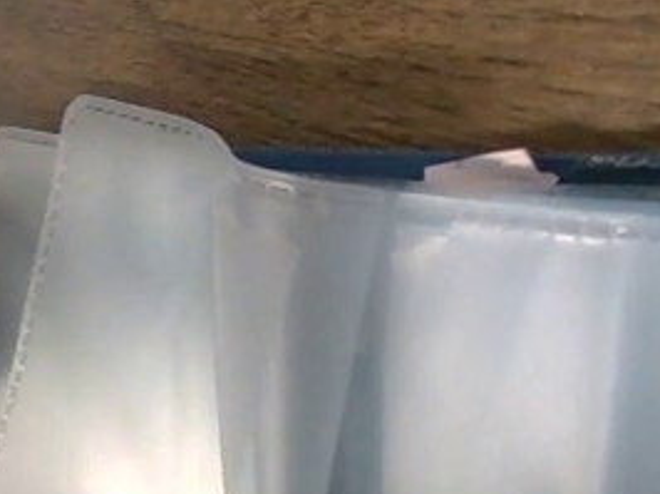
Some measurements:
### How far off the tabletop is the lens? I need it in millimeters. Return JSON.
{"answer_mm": 72}

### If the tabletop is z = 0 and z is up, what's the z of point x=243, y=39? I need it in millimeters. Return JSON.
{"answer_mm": 0}

